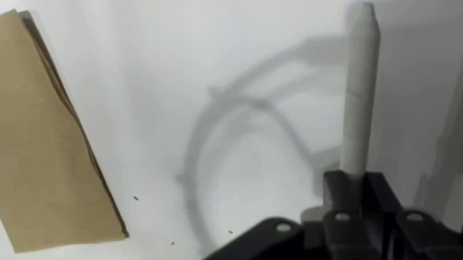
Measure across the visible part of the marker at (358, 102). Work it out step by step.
Real size ≈ 1.0 cm
Edge pixels: (345, 102), (373, 104)
Size in pixels = √((373 − 345)² + (104 − 102)²) = 28 px
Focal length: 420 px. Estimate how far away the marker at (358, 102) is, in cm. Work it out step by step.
Distance from the camera = focal length × real size / size in pixels = 420 × 1.0 / 28 = 15.0 cm
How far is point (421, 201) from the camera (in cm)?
24.7
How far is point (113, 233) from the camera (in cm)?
29.8
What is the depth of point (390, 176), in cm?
24.5
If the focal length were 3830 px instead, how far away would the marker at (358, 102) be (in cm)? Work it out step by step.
Distance from the camera = focal length × real size / size in pixels = 3830 × 1.0 / 28 = 136.8 cm
